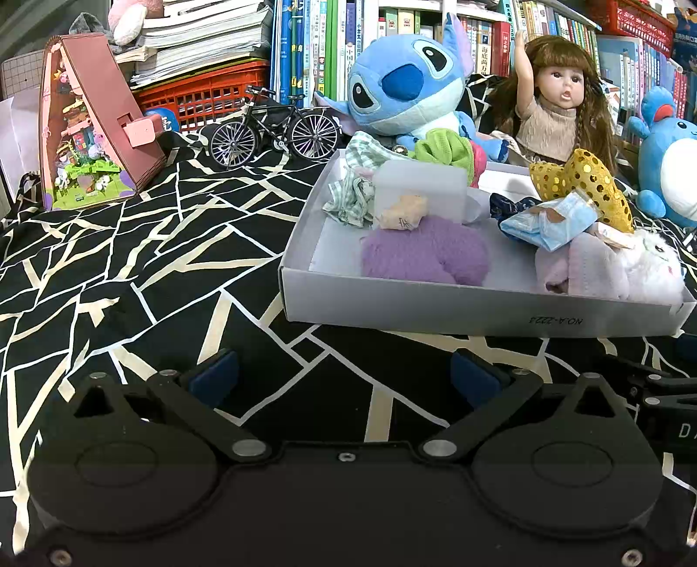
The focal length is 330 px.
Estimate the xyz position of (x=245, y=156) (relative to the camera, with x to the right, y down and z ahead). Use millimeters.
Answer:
(-138, -162, 409)

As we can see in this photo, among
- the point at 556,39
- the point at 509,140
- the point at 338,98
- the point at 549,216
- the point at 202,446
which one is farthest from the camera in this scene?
the point at 338,98

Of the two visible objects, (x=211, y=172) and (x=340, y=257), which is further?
(x=211, y=172)

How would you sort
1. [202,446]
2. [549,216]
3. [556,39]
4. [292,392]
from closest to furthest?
[202,446] < [292,392] < [549,216] < [556,39]

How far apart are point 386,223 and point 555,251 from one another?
112mm

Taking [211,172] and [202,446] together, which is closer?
[202,446]

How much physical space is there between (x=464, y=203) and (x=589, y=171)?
11.5 centimetres

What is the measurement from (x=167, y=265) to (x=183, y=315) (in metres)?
0.062

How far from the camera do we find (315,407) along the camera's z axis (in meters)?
0.137

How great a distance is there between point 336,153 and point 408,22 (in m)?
0.271

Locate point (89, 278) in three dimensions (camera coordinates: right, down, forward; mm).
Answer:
(-209, 2, 204)

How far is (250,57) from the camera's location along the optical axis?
1.140 ft

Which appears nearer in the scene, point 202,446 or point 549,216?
point 202,446

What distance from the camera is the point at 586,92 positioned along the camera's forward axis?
0.296 meters

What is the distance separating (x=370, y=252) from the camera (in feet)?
0.583

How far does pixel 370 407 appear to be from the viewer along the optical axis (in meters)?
0.137

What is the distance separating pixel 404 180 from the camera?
20.5 centimetres

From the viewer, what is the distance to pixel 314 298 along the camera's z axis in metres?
0.165

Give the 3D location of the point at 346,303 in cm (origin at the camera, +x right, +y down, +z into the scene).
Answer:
(0.0, 1.4, 16.4)

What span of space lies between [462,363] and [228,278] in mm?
155

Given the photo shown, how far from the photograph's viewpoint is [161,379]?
0.078 meters

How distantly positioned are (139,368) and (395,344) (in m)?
0.139

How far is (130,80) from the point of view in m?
0.341
